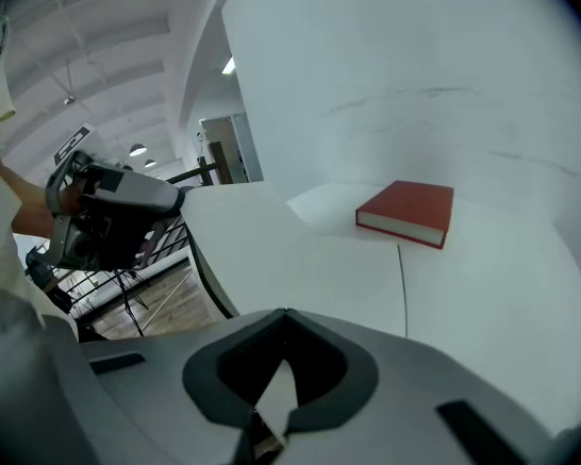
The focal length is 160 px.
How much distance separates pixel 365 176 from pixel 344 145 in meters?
0.14

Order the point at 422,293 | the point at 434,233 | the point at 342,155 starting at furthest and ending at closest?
1. the point at 342,155
2. the point at 434,233
3. the point at 422,293

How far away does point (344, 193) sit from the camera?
510 mm

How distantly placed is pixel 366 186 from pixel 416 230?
0.34 metres

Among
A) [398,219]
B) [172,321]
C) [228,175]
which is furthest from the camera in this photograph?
[228,175]

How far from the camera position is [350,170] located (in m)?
0.57

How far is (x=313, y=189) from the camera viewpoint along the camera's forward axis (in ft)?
2.01

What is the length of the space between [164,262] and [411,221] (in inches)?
96.08

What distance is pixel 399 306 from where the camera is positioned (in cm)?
15.3

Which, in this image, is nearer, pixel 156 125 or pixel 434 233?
pixel 434 233

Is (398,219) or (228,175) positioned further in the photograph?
(228,175)

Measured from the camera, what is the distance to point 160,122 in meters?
3.55

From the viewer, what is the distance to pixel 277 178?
0.95 metres

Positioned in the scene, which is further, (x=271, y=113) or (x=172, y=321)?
(x=172, y=321)

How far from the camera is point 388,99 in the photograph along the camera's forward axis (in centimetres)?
34.5

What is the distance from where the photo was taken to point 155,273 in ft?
5.26

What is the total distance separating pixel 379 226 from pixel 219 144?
6.880ft

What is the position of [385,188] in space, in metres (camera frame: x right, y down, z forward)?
(0.247, -0.113, 0.379)

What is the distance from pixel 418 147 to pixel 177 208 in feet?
1.82

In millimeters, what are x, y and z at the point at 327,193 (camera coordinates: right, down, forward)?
(128, -137, 547)

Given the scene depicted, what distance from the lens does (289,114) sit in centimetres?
64.5

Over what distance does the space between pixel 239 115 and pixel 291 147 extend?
400.4cm

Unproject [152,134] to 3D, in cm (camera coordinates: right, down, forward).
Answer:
(-432.5, -312.2, 363.6)
